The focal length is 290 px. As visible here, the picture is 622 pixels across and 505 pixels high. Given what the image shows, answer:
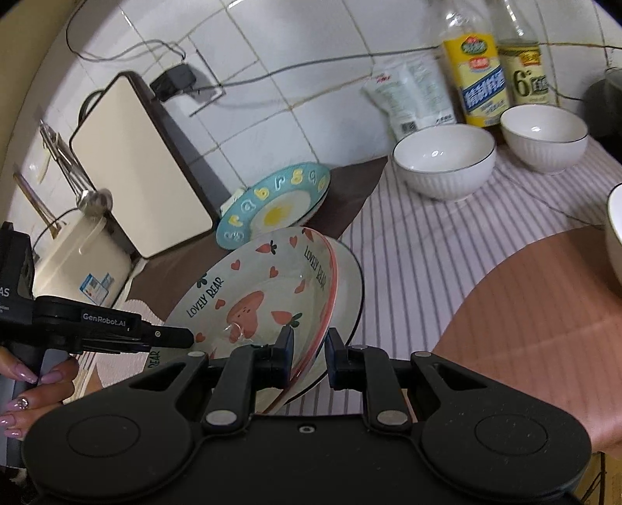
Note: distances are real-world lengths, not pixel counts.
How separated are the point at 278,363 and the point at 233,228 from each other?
1.314ft

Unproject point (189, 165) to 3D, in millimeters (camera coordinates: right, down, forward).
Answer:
(-232, -202, 513)

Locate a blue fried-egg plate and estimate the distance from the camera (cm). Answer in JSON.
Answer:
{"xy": [272, 202], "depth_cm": 48.1}

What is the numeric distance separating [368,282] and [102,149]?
0.586 metres

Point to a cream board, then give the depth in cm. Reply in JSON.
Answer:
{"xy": [140, 163], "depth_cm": 47.0}

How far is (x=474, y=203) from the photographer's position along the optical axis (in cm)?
27.5

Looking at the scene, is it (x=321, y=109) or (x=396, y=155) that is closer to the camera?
(x=396, y=155)

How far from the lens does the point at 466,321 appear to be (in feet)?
0.659

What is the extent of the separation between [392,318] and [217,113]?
43.0cm

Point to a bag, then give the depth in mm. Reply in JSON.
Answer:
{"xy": [412, 97], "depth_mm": 336}

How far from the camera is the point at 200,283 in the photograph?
28.1 centimetres

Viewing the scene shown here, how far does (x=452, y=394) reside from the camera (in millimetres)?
62

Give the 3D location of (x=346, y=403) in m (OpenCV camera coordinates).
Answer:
(0.031, 0.104, 0.205)

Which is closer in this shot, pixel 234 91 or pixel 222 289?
pixel 222 289

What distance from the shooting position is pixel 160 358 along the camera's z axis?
0.221 metres

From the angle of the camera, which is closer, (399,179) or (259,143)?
(399,179)

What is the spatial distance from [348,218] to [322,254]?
186 mm

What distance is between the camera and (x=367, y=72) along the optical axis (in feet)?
1.153

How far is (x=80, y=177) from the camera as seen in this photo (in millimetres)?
510

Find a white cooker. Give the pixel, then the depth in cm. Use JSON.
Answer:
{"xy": [78, 256], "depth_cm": 49.6}

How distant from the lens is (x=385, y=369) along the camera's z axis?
80 mm

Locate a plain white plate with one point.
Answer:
[348,280]
